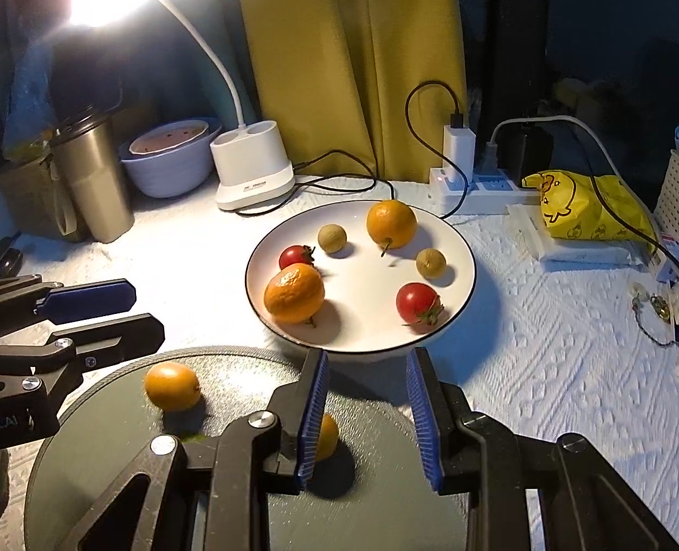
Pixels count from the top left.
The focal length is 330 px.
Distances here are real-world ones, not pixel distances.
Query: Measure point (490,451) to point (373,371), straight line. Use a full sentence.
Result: As the crow flies, point (490,451) to point (373,371) is 6.0 inches.
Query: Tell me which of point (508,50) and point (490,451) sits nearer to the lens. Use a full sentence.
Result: When point (508,50) and point (490,451) are compared by distance to the camera, the closer is point (490,451).
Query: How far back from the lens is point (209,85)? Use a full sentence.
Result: From where the picture was taken, point (209,85) is about 14.0 inches away.
